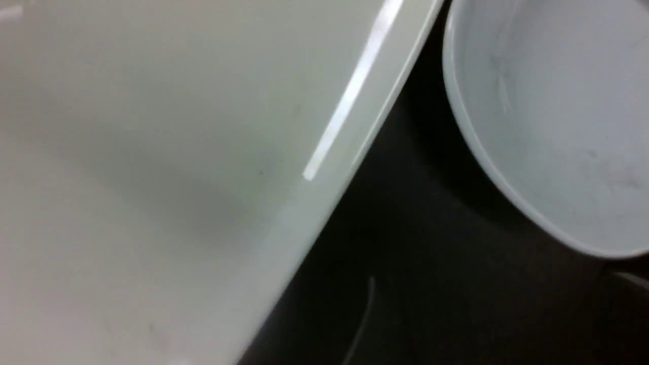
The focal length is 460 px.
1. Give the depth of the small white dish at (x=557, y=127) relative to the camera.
That's 18.6 cm.
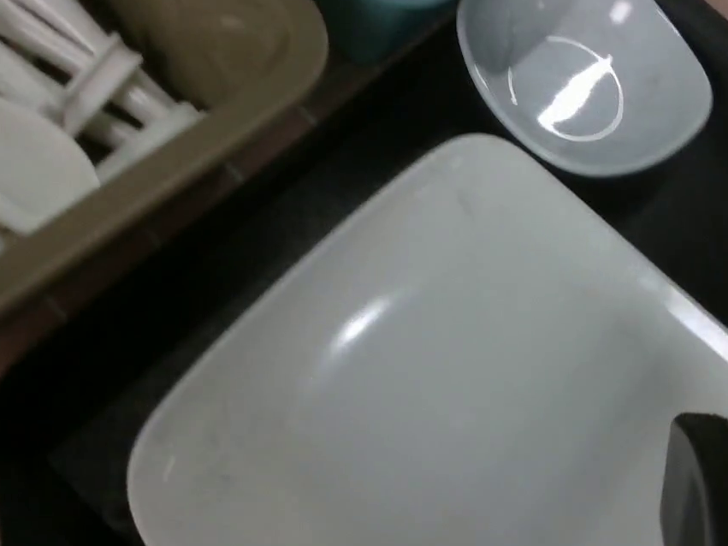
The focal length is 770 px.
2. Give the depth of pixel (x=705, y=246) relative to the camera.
That's 38.1 cm.
